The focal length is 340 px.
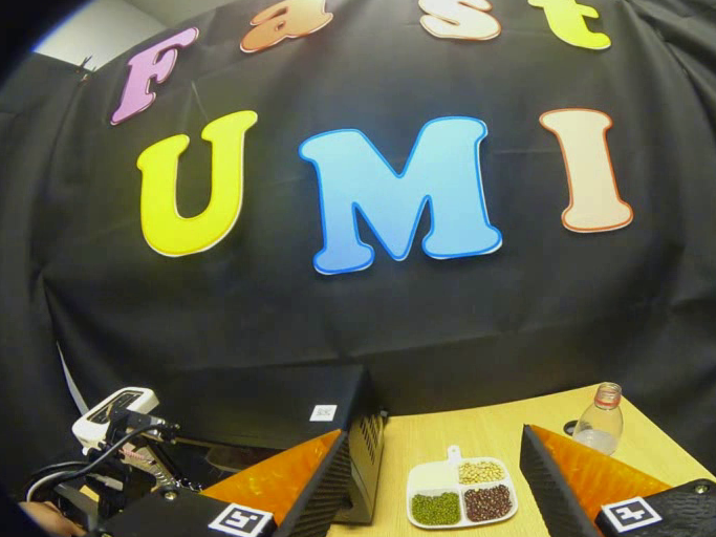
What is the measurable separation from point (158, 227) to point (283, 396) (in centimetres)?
48.4

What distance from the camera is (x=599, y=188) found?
0.474m

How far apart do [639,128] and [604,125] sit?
92 millimetres

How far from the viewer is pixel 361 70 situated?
0.530m

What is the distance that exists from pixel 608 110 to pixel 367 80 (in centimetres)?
46.7

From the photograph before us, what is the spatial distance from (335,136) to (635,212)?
0.578 m

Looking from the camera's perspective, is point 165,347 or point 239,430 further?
point 165,347

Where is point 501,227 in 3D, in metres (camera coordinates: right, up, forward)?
(0.239, 0.083, 0.525)

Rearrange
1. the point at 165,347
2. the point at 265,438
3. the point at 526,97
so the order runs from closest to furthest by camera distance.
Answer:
the point at 265,438 < the point at 526,97 < the point at 165,347

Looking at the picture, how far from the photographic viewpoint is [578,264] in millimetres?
506

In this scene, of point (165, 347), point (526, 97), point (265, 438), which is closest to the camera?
point (265, 438)

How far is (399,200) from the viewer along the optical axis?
545 mm

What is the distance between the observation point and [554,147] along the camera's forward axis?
0.485 metres

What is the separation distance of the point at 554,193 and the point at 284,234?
0.482 meters

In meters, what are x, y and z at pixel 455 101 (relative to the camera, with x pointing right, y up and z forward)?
(0.154, 0.341, 0.509)

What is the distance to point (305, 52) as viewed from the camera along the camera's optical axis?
1.780ft

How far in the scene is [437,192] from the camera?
0.533 metres

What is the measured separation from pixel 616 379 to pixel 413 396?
44.6 cm

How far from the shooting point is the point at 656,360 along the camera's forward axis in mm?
464

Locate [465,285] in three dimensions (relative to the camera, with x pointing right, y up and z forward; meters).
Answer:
(0.184, -0.033, 0.551)

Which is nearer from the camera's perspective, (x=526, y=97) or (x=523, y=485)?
(x=523, y=485)

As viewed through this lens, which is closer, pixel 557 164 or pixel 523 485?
pixel 523 485

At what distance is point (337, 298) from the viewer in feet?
1.945
